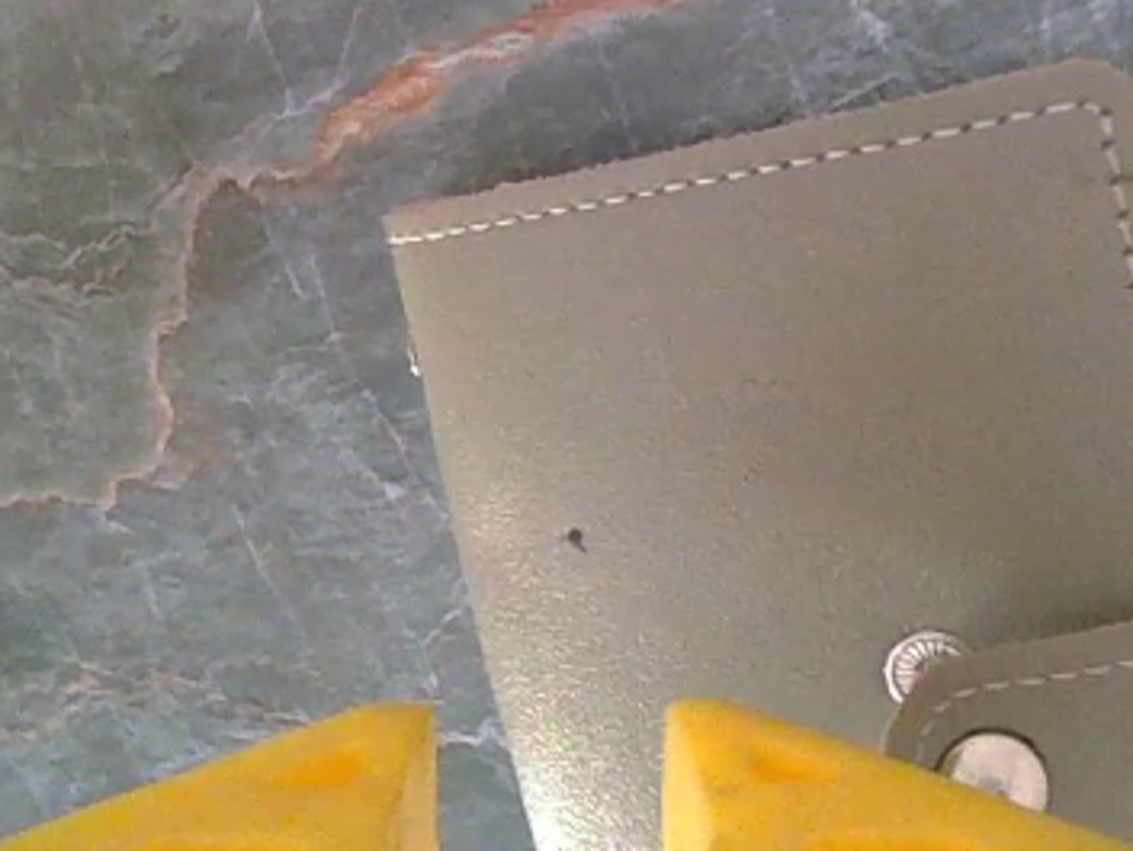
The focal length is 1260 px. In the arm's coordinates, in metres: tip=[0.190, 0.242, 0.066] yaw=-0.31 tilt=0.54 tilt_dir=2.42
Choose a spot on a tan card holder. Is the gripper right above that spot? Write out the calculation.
Tan card holder: pixel (813, 406)
Going straight down, the gripper lands at: (715, 573)
Gap right in the picture ≈ 0.008 m
Gap up in the picture ≈ 0.018 m
Picture right, in the arm's axes = (cos(yaw), sin(yaw)) = (cos(-0.31), sin(-0.31)) = (0.952, -0.305)
Picture up, in the arm's axes = (-sin(yaw), cos(yaw)) = (0.305, 0.952)
Move = gap right · picture right + gap up · picture up = 0.008 · (0.952, -0.305) + 0.018 · (0.305, 0.952) = (0.013, 0.015) m
New position = tip + move = (0.190, 0.242) + (0.013, 0.015) = (0.203, 0.257) m
Distance to move = √(0.013² + 0.015²) = 0.01985 m
Lined up (within 0.02 m)? 0.01985 < 0.02, so yes
